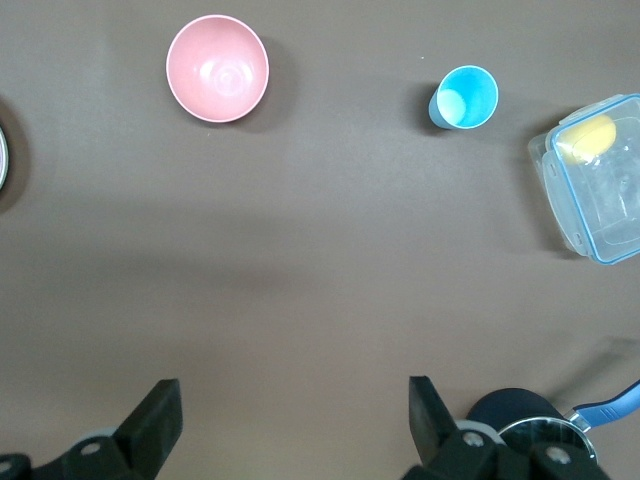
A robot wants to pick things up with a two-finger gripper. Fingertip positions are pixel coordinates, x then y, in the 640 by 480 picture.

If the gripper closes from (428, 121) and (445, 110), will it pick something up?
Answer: Yes

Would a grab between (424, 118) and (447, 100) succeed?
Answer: Yes

